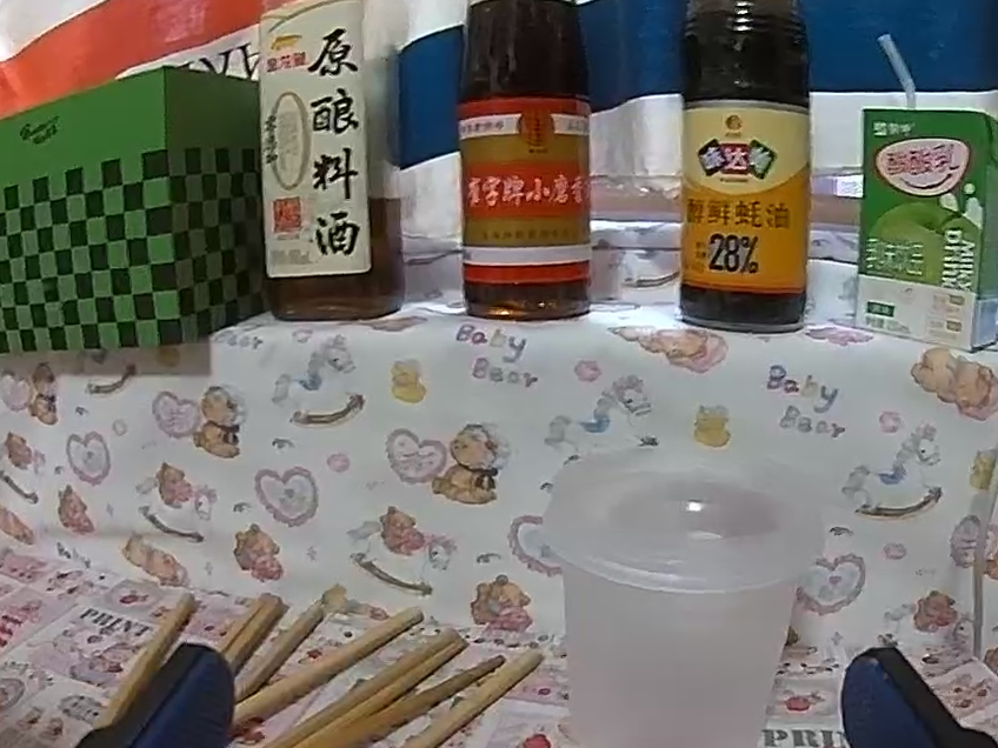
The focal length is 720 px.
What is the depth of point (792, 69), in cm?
26.3
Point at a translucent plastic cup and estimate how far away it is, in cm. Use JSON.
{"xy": [676, 625], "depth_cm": 20.8}
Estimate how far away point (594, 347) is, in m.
0.295
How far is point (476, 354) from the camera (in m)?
0.302
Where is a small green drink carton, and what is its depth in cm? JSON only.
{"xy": [929, 225], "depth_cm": 27.5}
